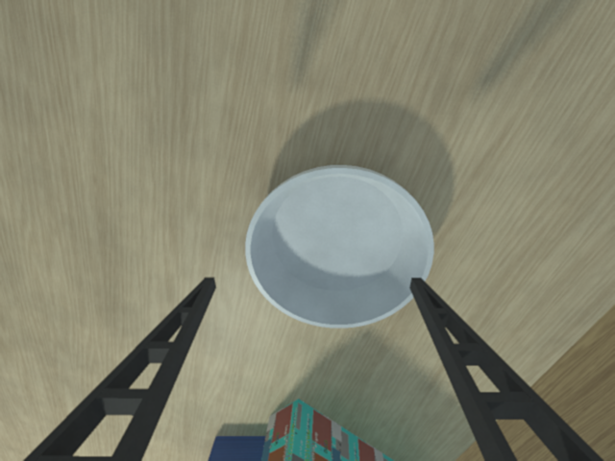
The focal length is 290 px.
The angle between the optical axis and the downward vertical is 27°.
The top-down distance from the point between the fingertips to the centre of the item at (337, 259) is 2.2 cm.
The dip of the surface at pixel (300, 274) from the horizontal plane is 2°.
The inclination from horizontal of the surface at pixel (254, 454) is 90°.
